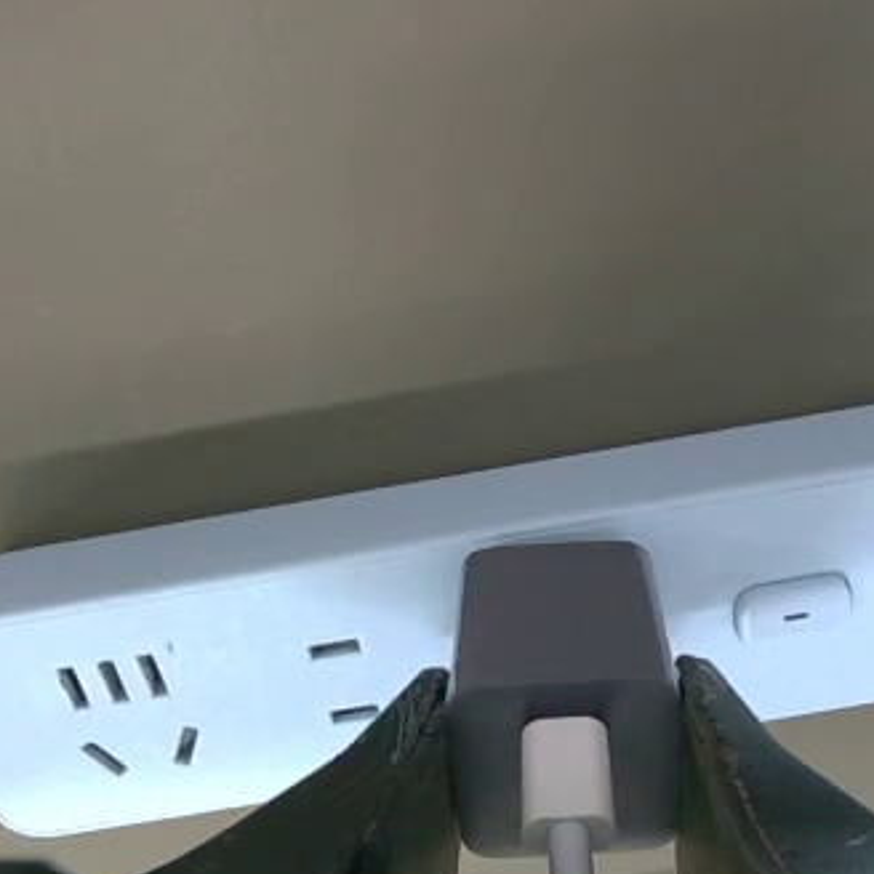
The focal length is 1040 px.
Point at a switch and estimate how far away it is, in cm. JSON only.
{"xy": [774, 611], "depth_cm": 16.2}
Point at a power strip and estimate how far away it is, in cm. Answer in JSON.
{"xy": [177, 670], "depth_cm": 16.2}
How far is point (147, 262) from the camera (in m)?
0.158
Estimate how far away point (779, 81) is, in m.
0.151
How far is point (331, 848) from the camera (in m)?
0.083
